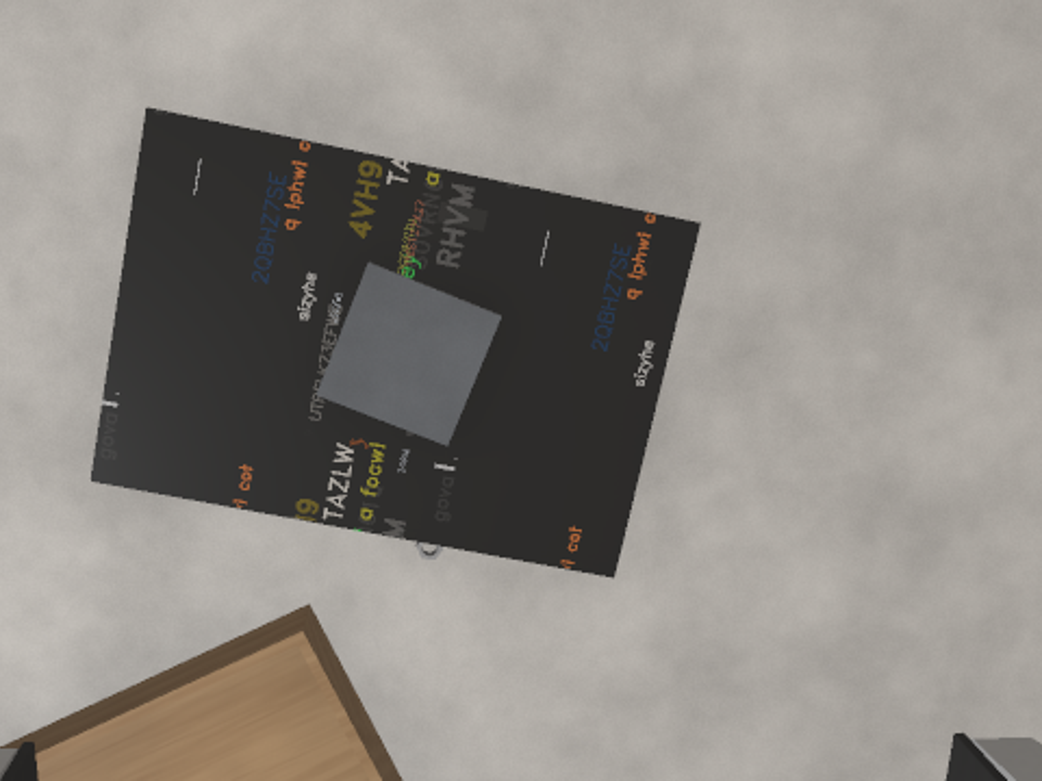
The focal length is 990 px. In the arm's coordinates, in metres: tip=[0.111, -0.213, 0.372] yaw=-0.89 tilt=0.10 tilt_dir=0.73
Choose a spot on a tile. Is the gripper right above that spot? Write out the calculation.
Tile: pixel (409, 354)
Spot straight below the gripper: (430, 367)
Error right in the picture ≈ -0.008 m
Error up in the picture ≈ 0.005 m
Picture right, in the arm's axes = (cos(yaw), sin(yaw)) = (cos(-0.89), sin(-0.89)) = (0.629, -0.777)
Picture up, in the arm's axes = (-sin(yaw), cos(yaw)) = (0.777, 0.629)
Move = error right × picture right + error up × picture up = -0.008 × (0.629, -0.777) + 0.005 × (0.777, 0.629) = (-0.001, 0.009) m
Goal = tip + move = (0.111, -0.213) + (-0.001, 0.009) = (0.110, -0.204) m
Distance to move = √((-0.001)² + 0.009²) = 0.009 m
Lined up (within 0.02 m)? 0.009 < 0.02, so yes
